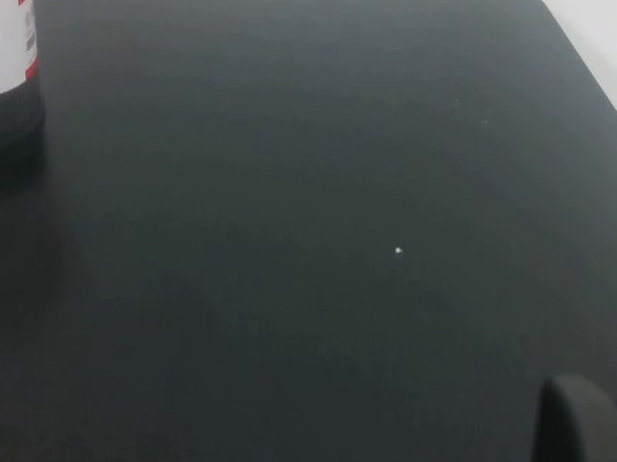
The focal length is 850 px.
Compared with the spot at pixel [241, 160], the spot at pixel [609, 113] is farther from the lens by 9 cm.
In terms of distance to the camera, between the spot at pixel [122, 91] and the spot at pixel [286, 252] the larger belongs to the spot at pixel [122, 91].
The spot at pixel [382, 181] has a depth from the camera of 40 cm.
